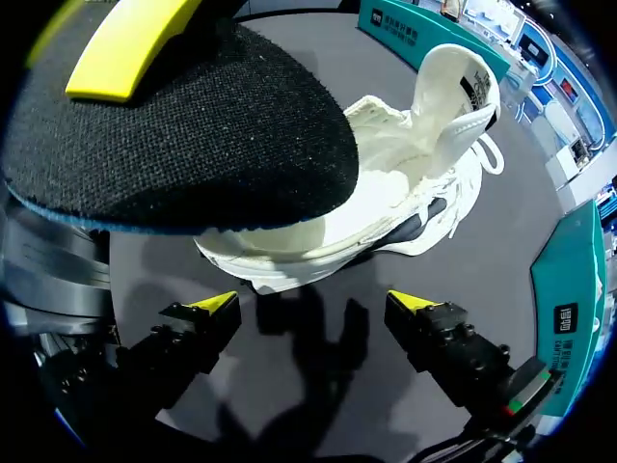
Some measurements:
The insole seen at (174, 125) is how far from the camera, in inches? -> Approx. 1.4 inches.
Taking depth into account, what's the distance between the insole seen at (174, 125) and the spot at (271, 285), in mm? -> Approx. 156 millimeters.
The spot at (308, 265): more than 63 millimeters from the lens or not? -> Yes.
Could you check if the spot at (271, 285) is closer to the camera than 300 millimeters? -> Yes.
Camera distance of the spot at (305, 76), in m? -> Approx. 0.072 meters.
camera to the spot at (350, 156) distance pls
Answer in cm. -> Approx. 8.3 centimeters.
